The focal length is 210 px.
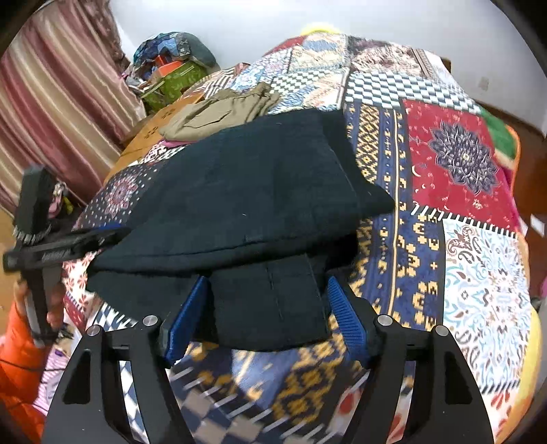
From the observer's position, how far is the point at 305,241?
11.6 cm

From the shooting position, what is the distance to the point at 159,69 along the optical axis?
1.107 m

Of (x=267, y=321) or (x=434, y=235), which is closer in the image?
(x=267, y=321)

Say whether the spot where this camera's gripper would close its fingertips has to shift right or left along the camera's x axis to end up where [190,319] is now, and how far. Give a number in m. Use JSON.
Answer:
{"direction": "left", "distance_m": 0.036}

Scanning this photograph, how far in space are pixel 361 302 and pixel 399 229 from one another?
11.0 cm

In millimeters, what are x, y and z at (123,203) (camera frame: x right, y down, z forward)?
(-273, -45, 333)

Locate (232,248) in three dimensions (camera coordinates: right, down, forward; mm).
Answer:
(-20, 12, 121)

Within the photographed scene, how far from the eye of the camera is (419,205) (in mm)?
167

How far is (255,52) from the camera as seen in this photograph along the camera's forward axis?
1210mm

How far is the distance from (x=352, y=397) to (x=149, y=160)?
0.591m

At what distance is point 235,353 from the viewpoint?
99mm

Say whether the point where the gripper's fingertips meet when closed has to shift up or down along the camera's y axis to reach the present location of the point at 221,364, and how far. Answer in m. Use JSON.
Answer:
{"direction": "down", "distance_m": 0.039}

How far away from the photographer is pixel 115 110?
1.222m

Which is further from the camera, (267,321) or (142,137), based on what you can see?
(142,137)

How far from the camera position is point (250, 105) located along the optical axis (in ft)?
1.165

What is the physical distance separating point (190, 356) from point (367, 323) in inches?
3.80

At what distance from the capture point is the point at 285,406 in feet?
0.258

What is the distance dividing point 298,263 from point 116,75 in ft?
7.045

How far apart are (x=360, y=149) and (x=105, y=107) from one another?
1933 mm

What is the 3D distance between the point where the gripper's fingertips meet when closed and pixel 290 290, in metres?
0.022

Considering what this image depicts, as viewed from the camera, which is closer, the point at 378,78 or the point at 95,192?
the point at 378,78

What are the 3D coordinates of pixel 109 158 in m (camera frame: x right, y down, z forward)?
(-1.259, -0.543, 1.270)

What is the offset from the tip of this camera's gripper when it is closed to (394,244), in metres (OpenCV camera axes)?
(0.103, -0.022, 0.022)

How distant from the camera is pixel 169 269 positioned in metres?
0.129

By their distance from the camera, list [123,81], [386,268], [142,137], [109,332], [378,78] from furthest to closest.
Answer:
[123,81], [142,137], [378,78], [386,268], [109,332]

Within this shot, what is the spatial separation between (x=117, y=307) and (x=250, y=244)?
0.403 feet

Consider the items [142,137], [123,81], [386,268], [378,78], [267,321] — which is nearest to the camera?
[267,321]
